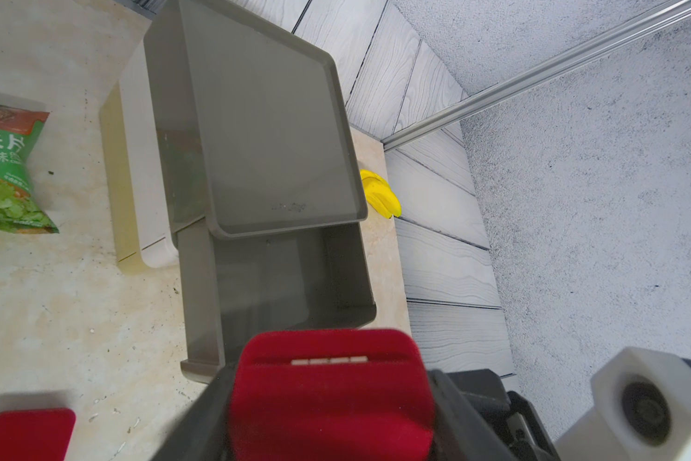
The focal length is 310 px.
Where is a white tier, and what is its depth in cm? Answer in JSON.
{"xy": [140, 147], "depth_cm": 29.8}
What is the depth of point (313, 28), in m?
0.552
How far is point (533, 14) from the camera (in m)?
0.587
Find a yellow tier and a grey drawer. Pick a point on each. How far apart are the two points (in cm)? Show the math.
Yellow tier: pixel (111, 156), depth ~ 35.1 cm
Grey drawer: pixel (274, 282), depth ~ 32.4 cm
Offset in the image plane ~ 22.7 cm
Depth offset = 35.1 - 32.4 = 2.7 cm
Straight-line distance = sqrt(offset in the image plane**2 + depth offset**2) = sqrt(22.7**2 + 2.7**2) = 22.9 cm
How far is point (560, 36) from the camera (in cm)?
64.7
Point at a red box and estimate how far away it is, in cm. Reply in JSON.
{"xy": [328, 398], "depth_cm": 7.1}
